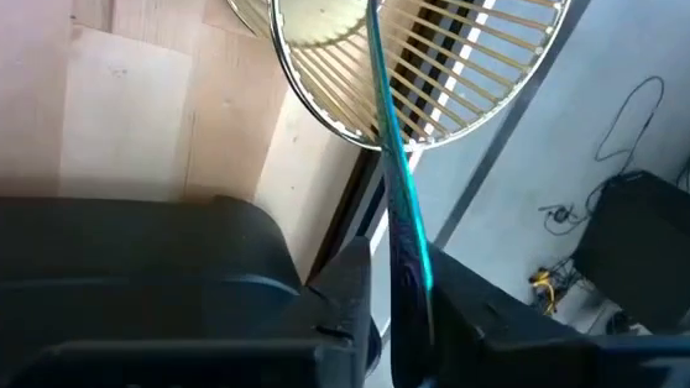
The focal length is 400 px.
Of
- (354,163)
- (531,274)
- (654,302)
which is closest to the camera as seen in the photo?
(354,163)

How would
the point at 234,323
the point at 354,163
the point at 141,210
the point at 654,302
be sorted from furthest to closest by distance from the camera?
1. the point at 654,302
2. the point at 354,163
3. the point at 141,210
4. the point at 234,323

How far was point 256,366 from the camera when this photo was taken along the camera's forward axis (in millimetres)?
33

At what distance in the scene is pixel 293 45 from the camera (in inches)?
6.97

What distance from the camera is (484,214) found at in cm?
155.4

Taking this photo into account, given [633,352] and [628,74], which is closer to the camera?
[633,352]

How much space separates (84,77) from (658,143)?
2157mm

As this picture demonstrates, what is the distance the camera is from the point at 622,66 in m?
1.375

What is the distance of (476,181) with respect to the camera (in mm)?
1432

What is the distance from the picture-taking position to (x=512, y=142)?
1380mm

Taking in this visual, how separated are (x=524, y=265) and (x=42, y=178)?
1989mm

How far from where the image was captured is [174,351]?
3.4 cm

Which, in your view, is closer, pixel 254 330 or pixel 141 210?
pixel 254 330

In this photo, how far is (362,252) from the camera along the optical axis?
9.2cm

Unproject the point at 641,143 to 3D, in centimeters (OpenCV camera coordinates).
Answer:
(127.5, -21.6, 166.5)

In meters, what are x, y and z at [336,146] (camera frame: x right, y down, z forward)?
(-0.004, -0.027, 0.223)

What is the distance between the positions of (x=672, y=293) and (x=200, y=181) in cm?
200.9

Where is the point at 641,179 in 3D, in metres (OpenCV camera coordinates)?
(1.316, -0.063, 1.720)

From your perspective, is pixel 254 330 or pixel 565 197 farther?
pixel 565 197

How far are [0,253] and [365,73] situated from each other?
0.537 feet

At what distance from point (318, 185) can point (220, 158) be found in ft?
0.192

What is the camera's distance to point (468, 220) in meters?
1.542

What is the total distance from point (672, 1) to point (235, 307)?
5.782ft
